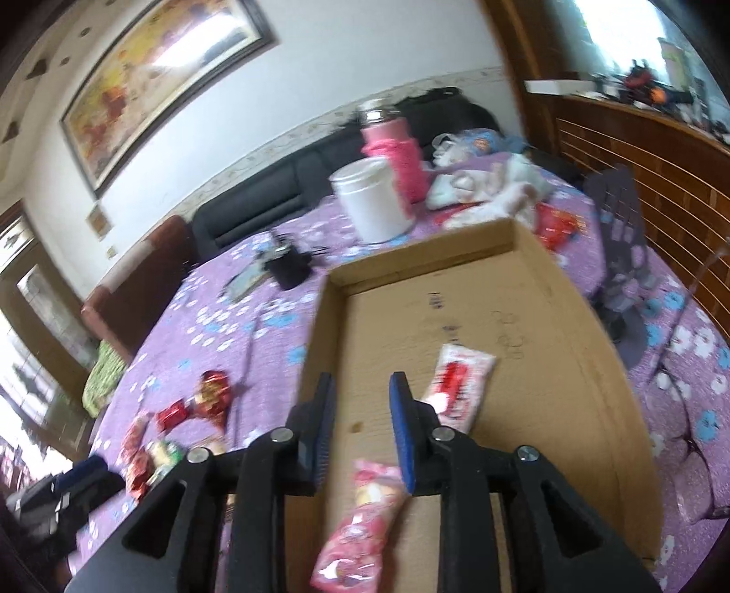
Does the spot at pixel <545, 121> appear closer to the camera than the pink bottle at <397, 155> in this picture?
No.

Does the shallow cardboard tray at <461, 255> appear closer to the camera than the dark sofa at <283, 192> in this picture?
Yes.

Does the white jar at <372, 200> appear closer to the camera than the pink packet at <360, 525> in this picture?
No.

